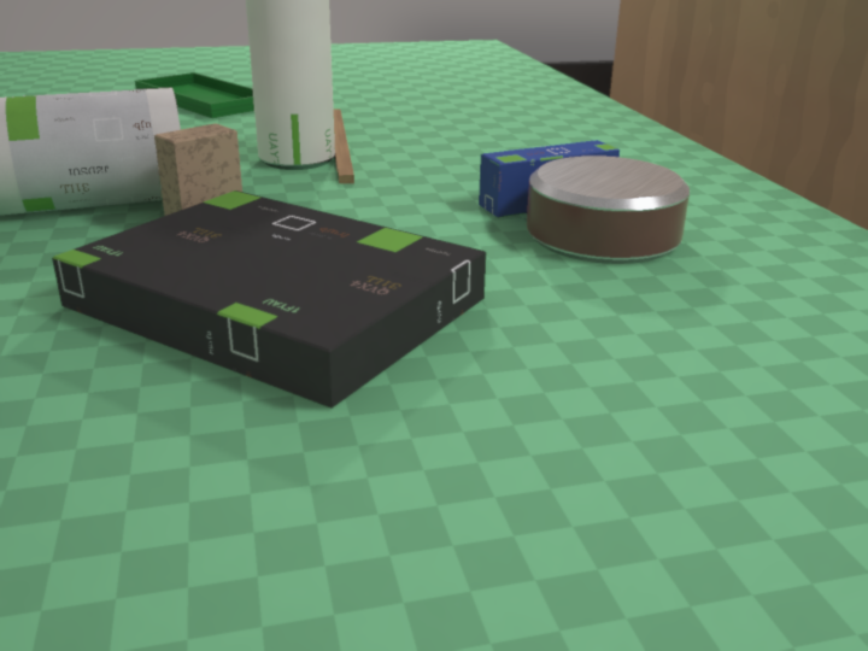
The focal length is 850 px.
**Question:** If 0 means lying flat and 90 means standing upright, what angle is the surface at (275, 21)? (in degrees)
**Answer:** 90

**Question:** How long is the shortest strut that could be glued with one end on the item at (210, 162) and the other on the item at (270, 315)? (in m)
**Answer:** 0.013

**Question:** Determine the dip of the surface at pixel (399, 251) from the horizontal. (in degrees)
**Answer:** 0

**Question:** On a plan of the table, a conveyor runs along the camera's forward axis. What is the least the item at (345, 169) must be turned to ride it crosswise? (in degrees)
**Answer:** 82

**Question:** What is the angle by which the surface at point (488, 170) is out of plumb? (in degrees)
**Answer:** 0

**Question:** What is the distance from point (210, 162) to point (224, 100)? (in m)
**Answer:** 0.323

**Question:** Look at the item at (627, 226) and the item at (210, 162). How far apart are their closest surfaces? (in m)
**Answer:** 0.160

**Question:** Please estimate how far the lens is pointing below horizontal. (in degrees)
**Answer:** 27

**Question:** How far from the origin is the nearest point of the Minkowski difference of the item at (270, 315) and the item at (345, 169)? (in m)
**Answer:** 0.102

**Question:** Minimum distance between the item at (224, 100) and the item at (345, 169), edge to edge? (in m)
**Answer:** 0.060

